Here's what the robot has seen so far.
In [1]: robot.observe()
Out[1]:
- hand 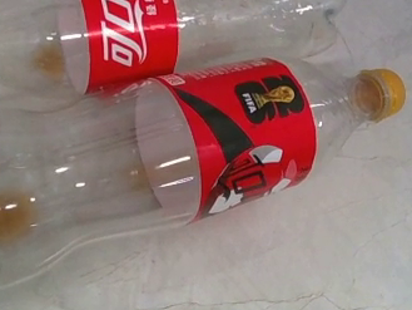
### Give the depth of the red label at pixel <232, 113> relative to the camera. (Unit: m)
0.214 m.

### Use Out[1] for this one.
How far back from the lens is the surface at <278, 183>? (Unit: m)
0.236 m.

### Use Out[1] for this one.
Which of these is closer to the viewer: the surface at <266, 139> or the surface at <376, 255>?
The surface at <266, 139>.

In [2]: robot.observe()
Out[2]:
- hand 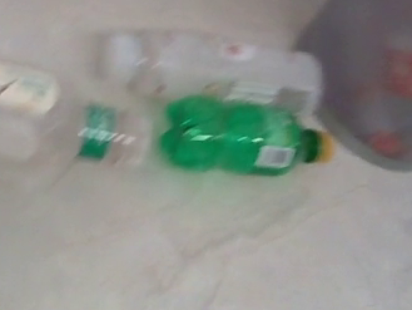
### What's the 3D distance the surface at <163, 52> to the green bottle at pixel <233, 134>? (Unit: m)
0.087 m.

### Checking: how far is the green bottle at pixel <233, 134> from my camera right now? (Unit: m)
0.384 m.

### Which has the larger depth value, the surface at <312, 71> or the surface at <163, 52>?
The surface at <312, 71>.

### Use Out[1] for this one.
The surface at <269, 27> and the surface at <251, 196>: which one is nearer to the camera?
The surface at <251, 196>.

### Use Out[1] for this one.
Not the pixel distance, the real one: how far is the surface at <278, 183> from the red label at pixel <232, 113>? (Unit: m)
0.045 m.

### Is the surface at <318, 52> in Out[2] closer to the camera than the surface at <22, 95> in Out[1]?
No.

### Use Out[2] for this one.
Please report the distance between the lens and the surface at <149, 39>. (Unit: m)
0.392 m.

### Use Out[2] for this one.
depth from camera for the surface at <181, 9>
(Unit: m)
0.523 m.

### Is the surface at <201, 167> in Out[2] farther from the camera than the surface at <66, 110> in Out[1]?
Yes.

